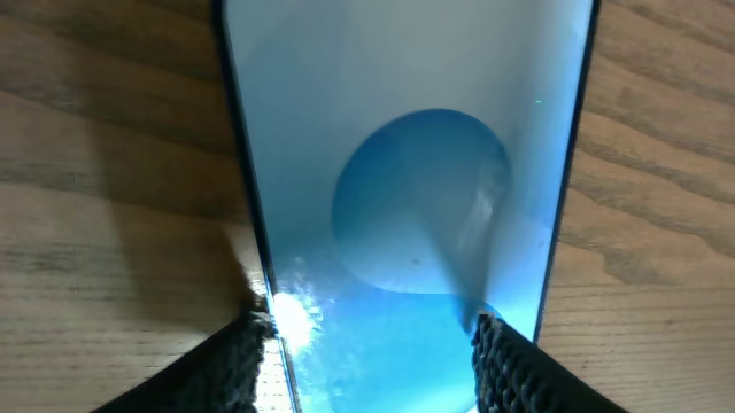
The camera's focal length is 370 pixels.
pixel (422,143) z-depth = 8 cm
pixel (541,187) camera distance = 10 cm
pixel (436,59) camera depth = 8 cm
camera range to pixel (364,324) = 10 cm
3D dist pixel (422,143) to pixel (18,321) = 10 cm
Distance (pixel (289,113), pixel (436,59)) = 3 cm
